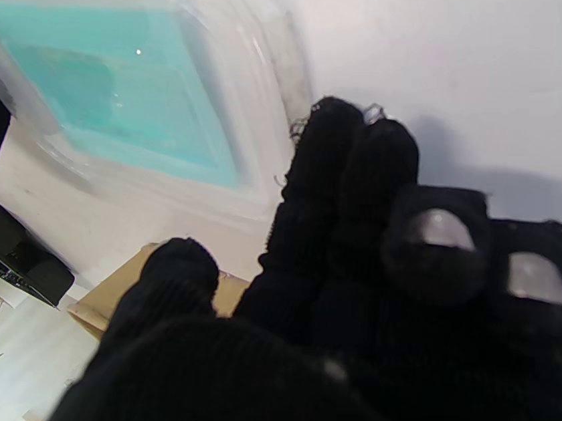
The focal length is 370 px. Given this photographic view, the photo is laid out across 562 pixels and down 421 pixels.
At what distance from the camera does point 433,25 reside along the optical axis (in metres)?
0.074

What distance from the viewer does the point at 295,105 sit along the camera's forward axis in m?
0.110

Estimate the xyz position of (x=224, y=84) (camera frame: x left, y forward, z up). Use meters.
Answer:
(0.017, 0.119, 0.041)

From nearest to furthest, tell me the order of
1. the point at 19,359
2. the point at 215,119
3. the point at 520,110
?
the point at 520,110 → the point at 215,119 → the point at 19,359

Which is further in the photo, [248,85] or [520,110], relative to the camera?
[248,85]

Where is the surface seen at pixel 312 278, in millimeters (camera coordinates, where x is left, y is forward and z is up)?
(-8, 91, -17)

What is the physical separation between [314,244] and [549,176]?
6.1 centimetres

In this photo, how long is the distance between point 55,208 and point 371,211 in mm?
298

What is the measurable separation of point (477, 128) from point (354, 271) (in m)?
0.047

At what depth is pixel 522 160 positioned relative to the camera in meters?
0.083

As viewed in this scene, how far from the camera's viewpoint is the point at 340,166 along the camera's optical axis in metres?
0.094

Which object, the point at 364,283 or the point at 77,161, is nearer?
the point at 364,283

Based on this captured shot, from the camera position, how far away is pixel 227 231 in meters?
0.192

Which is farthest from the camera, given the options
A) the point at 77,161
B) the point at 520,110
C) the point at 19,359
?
the point at 19,359

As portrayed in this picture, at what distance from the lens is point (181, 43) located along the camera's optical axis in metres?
0.117

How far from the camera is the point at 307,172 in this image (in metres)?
0.096

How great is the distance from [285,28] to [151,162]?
0.356 feet

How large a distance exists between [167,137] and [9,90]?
0.328 feet

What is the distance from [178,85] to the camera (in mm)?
131

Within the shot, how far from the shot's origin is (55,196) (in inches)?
11.37

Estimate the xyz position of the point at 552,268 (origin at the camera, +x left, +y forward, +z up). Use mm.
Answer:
(-45, 55, -10)

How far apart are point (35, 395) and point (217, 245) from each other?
0.623 m

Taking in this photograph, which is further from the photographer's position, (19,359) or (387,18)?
(19,359)
